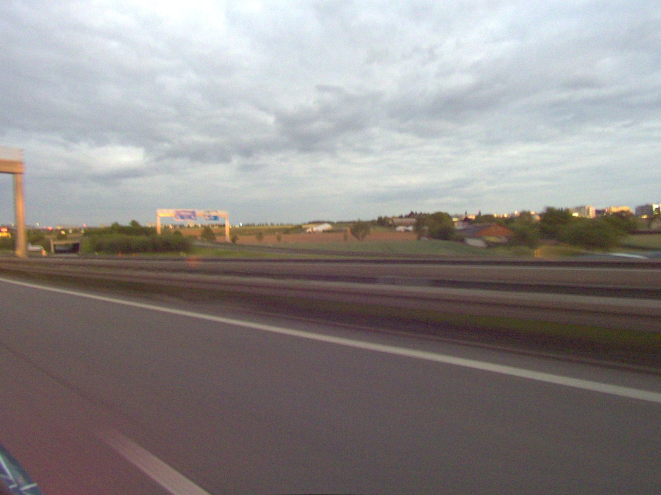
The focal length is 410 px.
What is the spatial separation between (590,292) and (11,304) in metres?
15.3

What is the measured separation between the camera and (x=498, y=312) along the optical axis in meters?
6.12

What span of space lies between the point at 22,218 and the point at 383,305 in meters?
35.3

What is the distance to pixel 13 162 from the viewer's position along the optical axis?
32.1 metres

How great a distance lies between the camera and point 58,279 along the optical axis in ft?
69.6

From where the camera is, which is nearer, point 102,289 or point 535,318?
point 535,318

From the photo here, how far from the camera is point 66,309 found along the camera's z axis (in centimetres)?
1108

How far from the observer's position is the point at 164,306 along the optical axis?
11.7m

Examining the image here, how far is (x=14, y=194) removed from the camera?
3201 centimetres

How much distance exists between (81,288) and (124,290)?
10.8 feet

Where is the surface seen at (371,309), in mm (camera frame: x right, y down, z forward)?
(901, 1328, 9129)

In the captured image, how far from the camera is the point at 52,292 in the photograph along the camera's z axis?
16.9 meters

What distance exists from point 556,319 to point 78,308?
38.4ft

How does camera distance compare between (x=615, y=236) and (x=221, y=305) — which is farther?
(x=615, y=236)

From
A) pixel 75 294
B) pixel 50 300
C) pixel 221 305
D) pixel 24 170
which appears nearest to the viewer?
pixel 221 305

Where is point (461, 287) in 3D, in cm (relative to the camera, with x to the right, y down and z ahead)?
(305, 92, 971)

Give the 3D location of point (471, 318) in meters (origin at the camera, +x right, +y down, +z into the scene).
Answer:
(2.57, 1.26, 7.58)

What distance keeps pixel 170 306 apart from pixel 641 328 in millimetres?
10608

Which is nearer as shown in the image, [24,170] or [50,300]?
[50,300]

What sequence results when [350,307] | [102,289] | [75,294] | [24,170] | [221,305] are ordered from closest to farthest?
1. [350,307]
2. [221,305]
3. [75,294]
4. [102,289]
5. [24,170]

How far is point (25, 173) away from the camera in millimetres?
32080

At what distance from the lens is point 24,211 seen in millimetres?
32107

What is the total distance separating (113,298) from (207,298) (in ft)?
10.6
